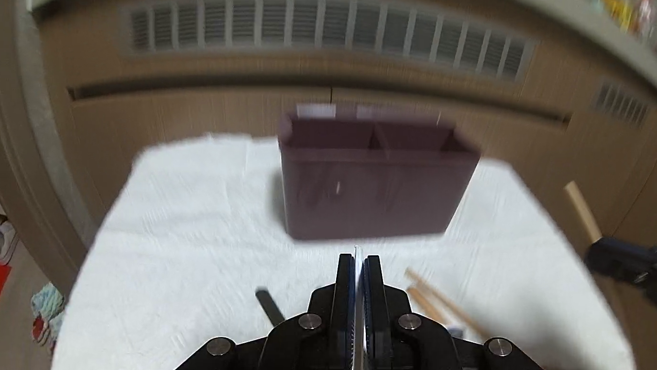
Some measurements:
- For this image, determine the depth of the purple container @ (373, 177). Reply in plain English.
- The purple container @ (373, 177) sits about 249 millimeters away.
- Tell me if the purple container @ (373, 177) would slide into a 60 millimeters opening without touching the sides.
- No.
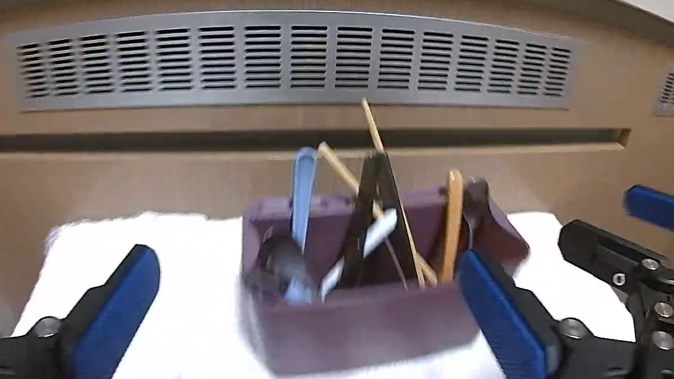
- For this image, determine the depth of the grey vent grille @ (224, 56). Reply in plain English.
- The grey vent grille @ (224, 56) sits about 298 millimeters away.
- Tell me if the grey vent grille @ (224, 56) would slide into a 43 millimeters opening without touching the sides.
- No.
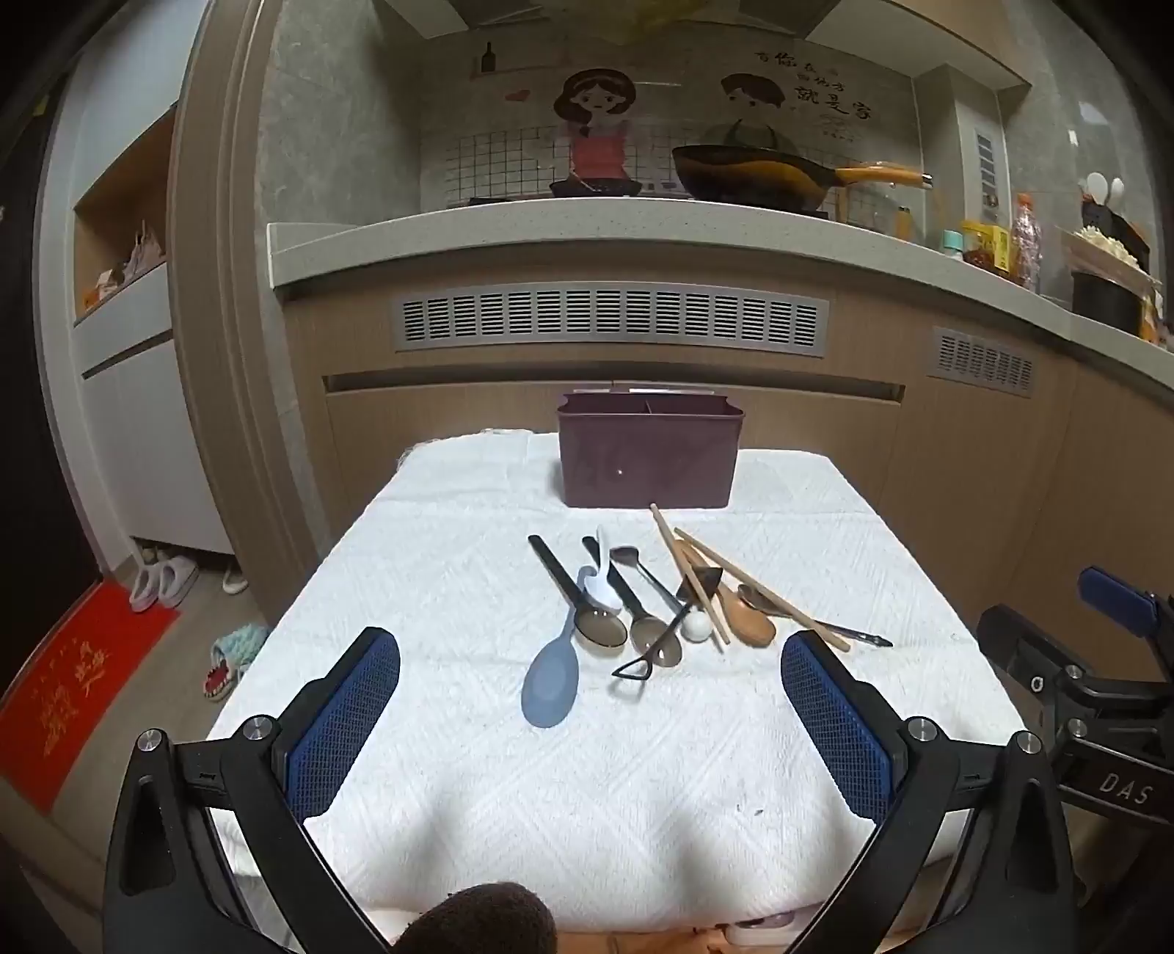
- For this image, determine the depth of the wooden spoon @ (752, 624). Reply in plain English.
- The wooden spoon @ (752, 624) sits about 312 millimeters away.
